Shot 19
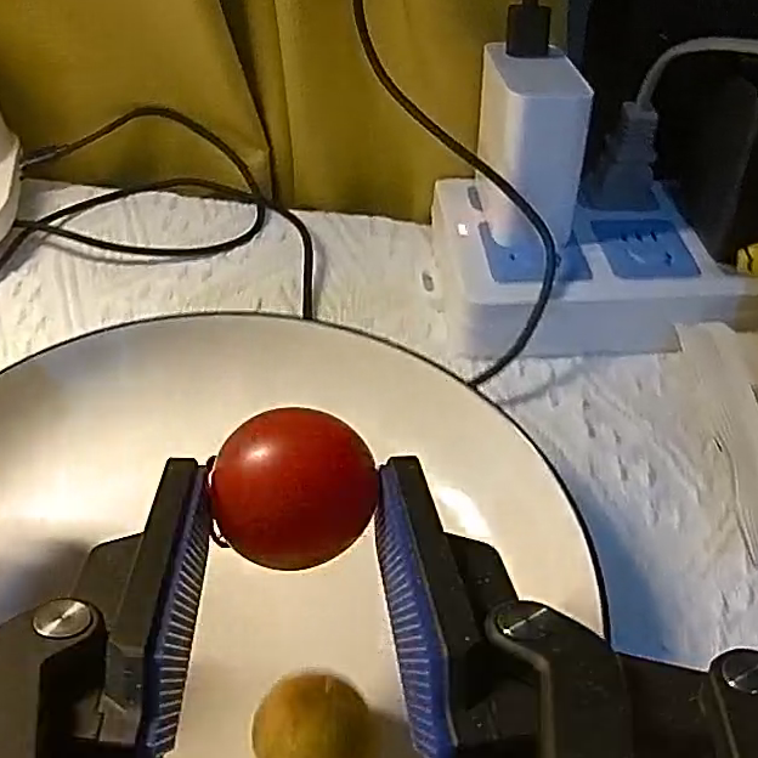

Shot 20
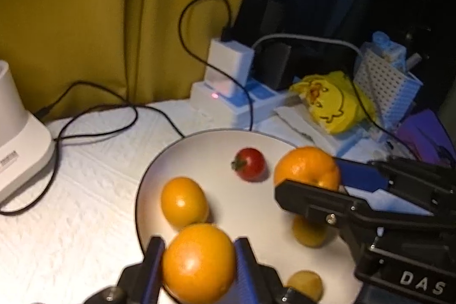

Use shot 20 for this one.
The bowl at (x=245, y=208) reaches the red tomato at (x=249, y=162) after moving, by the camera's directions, 5 millimeters to the right, 37 millimeters up and 6 millimeters forward.
